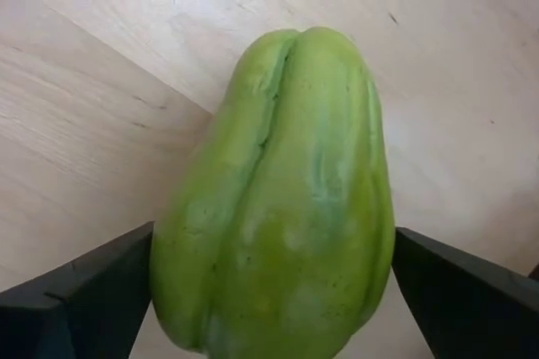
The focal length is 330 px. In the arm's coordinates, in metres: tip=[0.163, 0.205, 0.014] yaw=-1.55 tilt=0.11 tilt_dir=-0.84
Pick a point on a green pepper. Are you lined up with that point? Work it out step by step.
Green pepper: at (272, 189)
Going straight down, the gripper lands at: (283, 235)
Error right in the picture: about -0.007 m
Error up in the picture: about 0.024 m
Picture right, in the arm's axes = (cos(yaw), sin(yaw)) = (cos(-1.55), sin(-1.55)) = (0.021, -1.000)
Picture up, in the arm's axes = (-sin(yaw), cos(yaw)) = (1.000, 0.021)
Move = error right * picture right + error up * picture up = -0.007 * (0.021, -1.000) + 0.024 * (1.000, 0.021) = (0.024, 0.008) m
Goal = tip + move = (0.163, 0.205) + (0.024, 0.008) = (0.187, 0.213) m
Distance to move = sqrt(0.024^2 + 0.008^2) = 0.025 m
Lined up (within 0.02 m)? 0.025 >= 0.02, so no
